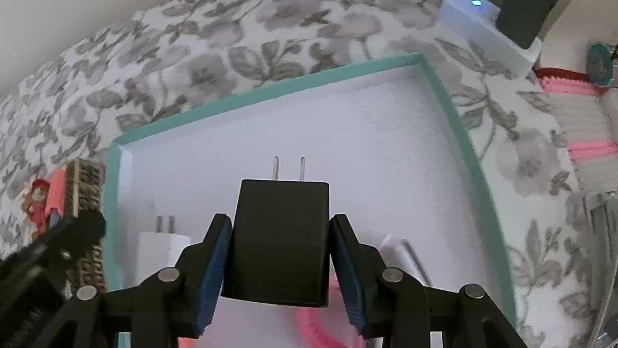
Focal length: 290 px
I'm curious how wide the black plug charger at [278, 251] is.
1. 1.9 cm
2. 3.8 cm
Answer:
2.
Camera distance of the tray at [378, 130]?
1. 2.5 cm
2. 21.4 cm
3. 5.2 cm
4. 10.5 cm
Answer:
2.
